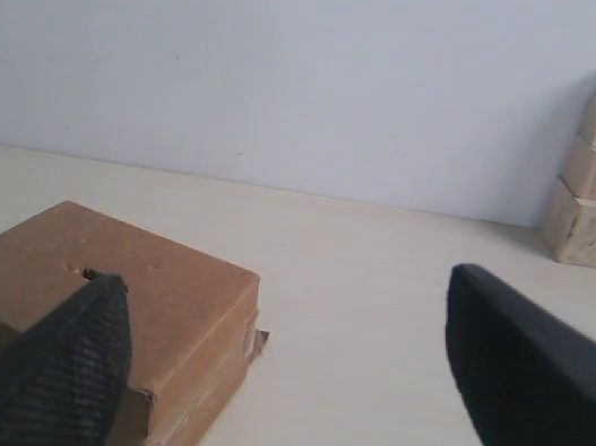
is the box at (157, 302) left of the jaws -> Yes.
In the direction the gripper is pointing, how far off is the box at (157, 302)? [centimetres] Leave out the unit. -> 22.3
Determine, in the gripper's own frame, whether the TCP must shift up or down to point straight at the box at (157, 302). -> down
